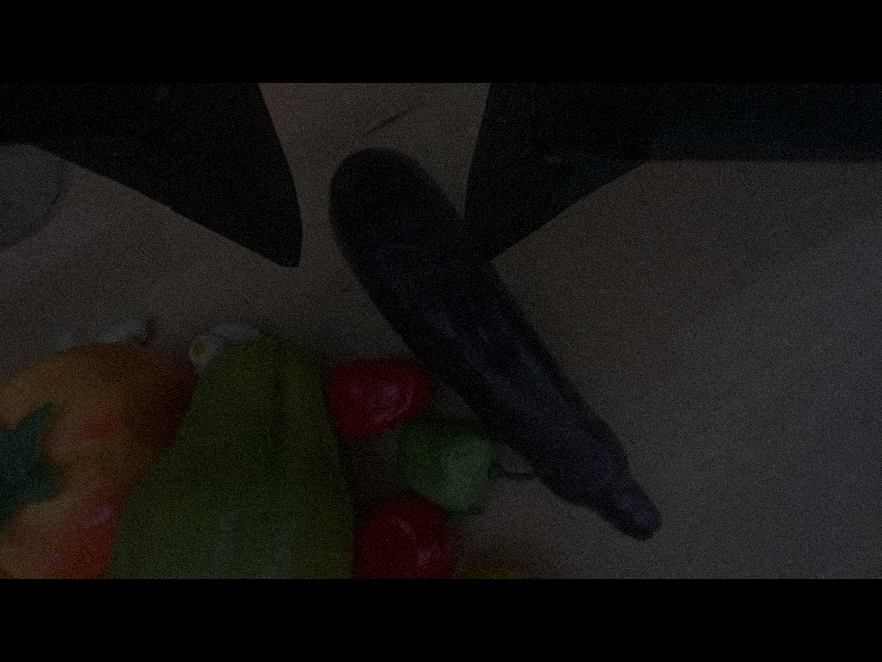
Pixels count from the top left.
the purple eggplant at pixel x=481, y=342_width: 3 cm
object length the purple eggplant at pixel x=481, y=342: 13 cm
